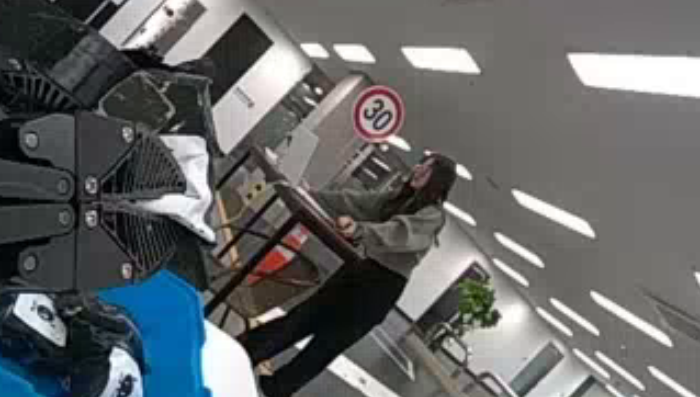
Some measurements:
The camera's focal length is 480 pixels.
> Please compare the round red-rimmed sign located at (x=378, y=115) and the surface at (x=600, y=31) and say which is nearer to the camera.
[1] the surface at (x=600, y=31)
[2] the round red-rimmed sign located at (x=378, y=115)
1
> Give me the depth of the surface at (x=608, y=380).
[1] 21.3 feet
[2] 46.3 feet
1
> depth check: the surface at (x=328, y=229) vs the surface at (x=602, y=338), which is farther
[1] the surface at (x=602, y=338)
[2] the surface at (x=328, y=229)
1
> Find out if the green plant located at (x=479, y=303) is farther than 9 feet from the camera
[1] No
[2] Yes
2
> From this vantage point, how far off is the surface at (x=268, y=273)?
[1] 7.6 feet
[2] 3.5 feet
1
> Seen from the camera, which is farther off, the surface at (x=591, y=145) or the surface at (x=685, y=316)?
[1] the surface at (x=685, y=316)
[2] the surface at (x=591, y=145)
1
